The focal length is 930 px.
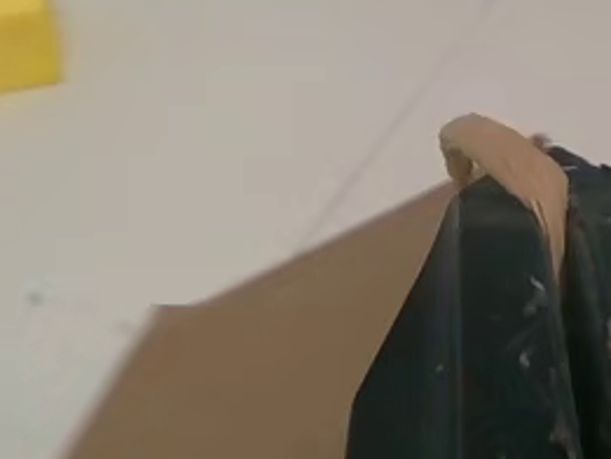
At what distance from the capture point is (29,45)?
1.712 feet

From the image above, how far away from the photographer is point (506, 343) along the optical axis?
2.50 inches

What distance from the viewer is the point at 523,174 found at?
0.272 ft

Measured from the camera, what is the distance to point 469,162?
0.321ft

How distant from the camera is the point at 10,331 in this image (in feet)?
1.318

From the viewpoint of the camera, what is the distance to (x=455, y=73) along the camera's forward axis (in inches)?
20.45

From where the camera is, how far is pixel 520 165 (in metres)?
0.085

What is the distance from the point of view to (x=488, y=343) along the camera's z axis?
64 millimetres
